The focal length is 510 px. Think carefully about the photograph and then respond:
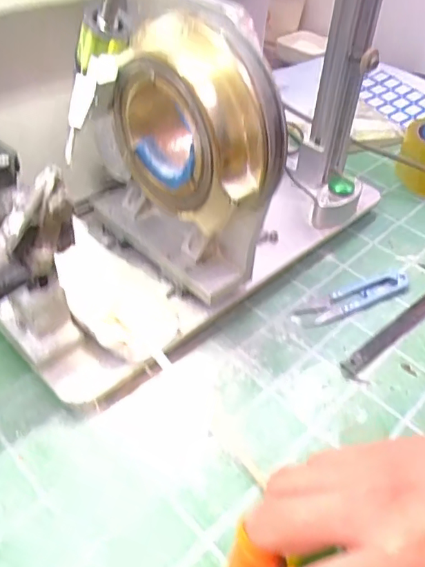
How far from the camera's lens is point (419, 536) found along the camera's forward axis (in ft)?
0.613

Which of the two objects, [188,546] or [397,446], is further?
[188,546]

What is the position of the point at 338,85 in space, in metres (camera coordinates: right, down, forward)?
(0.110, -0.174, 0.435)

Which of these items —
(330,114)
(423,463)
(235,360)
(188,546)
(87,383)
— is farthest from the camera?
(330,114)

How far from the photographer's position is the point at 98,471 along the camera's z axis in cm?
30.0

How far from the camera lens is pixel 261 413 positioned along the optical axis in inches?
13.06

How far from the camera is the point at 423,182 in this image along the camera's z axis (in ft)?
1.665

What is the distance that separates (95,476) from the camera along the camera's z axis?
298mm

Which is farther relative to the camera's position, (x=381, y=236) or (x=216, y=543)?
(x=381, y=236)

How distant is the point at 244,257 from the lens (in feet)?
1.187

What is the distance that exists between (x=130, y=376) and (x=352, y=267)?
0.722 ft

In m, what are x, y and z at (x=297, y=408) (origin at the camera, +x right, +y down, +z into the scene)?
(0.056, 0.082, 0.336)

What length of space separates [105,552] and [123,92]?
0.824 feet

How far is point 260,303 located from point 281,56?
530 mm

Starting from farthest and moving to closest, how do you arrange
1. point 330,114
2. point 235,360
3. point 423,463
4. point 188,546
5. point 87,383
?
point 330,114 → point 235,360 → point 87,383 → point 188,546 → point 423,463

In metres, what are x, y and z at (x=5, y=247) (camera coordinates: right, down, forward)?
(-0.103, -0.018, 0.257)

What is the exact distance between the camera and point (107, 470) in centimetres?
30.1

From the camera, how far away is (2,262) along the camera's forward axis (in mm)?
261

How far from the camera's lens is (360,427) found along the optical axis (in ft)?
1.071

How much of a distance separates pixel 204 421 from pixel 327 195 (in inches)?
8.66

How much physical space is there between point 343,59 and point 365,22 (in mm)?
36

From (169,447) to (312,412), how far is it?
0.095 m
